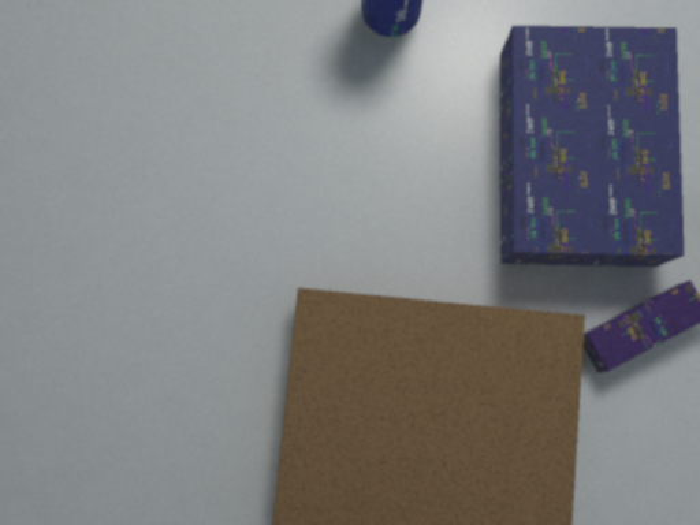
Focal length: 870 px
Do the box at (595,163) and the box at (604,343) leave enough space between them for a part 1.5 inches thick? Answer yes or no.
no
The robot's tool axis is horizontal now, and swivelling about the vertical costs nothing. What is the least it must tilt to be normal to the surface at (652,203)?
approximately 90 deg
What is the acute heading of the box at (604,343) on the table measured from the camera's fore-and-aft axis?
approximately 67 deg
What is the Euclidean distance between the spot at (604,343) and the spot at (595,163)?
approximately 5.7 inches
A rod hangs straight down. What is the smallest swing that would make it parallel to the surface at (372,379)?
approximately 90 deg
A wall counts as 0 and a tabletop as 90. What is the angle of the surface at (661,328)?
approximately 90 deg
